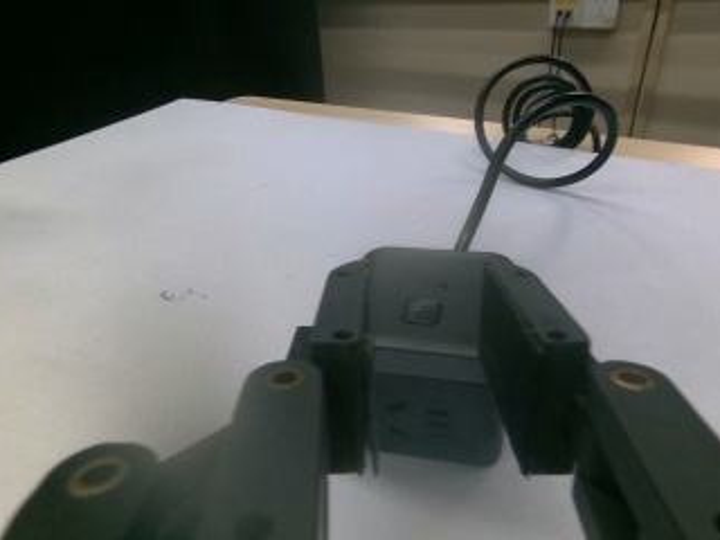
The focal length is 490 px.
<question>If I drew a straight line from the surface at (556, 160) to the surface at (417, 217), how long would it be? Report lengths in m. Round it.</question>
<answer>~0.14 m.</answer>
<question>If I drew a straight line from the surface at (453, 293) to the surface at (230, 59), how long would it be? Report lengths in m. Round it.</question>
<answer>~1.15 m.</answer>
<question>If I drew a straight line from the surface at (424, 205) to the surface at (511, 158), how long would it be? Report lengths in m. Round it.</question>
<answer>~0.10 m.</answer>
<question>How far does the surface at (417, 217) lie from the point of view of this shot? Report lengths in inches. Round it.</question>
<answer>~13 in.</answer>
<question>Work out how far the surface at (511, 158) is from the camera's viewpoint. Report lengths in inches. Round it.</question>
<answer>~16 in.</answer>
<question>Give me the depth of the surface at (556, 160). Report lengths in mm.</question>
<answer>~388 mm.</answer>
